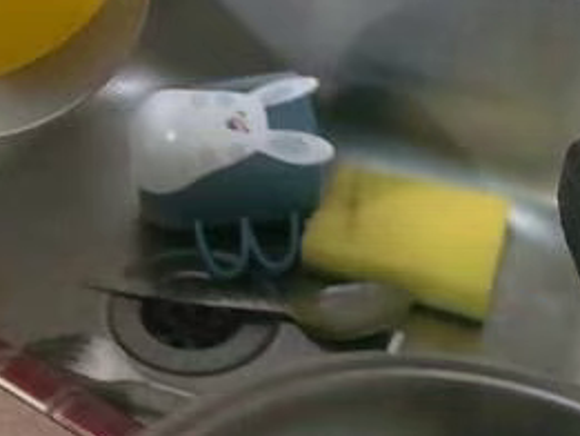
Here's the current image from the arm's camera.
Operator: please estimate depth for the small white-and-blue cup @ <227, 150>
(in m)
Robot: 0.455 m
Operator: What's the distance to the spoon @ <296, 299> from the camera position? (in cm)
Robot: 46.3 cm
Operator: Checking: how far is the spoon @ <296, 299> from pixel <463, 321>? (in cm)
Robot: 8.2 cm
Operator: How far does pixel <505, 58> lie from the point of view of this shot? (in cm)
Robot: 45.9 cm
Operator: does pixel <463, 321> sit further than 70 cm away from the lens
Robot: no
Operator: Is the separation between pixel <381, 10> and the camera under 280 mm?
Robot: no
